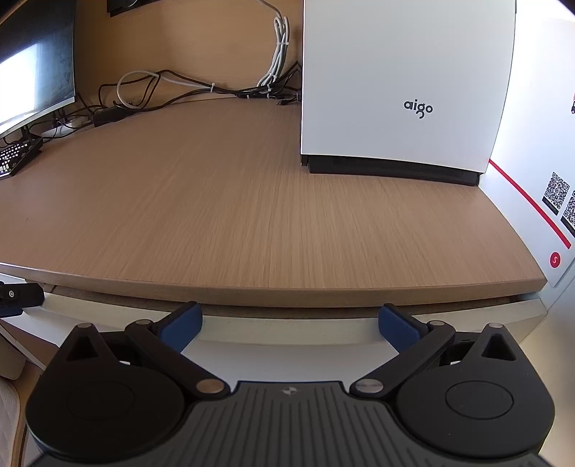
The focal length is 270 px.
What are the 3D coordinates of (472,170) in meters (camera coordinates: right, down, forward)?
(0.200, -0.070, 0.238)

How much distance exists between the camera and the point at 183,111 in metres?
0.51

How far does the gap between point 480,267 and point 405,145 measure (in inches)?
5.16

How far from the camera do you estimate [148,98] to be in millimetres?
551

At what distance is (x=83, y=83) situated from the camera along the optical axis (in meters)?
0.53

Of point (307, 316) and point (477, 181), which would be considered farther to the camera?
point (477, 181)

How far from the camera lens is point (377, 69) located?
18.8 centimetres

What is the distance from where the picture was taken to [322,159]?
246 millimetres

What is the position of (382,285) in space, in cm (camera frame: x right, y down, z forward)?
(5.5, 3.0, 14.9)

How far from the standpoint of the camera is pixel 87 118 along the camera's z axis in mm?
569

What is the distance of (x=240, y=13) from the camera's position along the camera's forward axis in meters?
0.46

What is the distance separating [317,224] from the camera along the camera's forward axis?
19.3 centimetres

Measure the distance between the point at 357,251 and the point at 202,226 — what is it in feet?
0.36

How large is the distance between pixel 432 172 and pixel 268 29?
509mm

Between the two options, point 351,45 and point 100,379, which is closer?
point 100,379

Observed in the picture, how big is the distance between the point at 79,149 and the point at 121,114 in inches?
8.34

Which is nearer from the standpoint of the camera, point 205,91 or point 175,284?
point 175,284

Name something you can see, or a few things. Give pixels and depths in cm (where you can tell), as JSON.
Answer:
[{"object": "white computer case", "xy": [403, 90], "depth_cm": 19.7}, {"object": "monitor", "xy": [34, 72]}]
